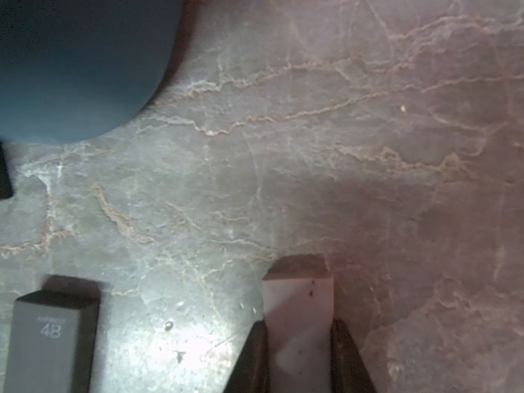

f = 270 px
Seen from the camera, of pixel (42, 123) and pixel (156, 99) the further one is pixel (156, 99).
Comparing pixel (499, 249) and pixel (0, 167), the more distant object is pixel (0, 167).
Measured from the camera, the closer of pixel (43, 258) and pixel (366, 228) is pixel (366, 228).
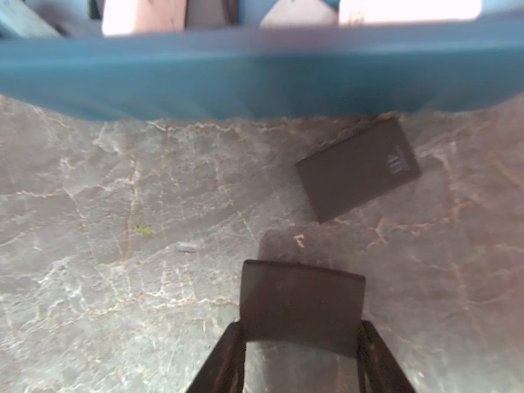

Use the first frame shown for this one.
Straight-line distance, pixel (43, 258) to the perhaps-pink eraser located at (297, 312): 4.0 inches.
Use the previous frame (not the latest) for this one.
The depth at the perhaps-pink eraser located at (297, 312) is 3.5 inches.
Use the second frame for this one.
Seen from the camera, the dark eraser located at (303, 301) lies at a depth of 3.7 inches.
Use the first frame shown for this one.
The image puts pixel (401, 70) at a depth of 3.6 inches.
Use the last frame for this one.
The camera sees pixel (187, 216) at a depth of 4.8 inches.
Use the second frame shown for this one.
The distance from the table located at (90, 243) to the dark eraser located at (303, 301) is 3.8 inches.
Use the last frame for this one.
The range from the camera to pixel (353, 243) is 4.2 inches.
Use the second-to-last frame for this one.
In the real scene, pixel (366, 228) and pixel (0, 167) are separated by 5.5 inches, point to point.
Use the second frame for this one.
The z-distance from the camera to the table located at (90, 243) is 5.1 inches.
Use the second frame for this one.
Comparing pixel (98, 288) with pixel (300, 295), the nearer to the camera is pixel (300, 295).
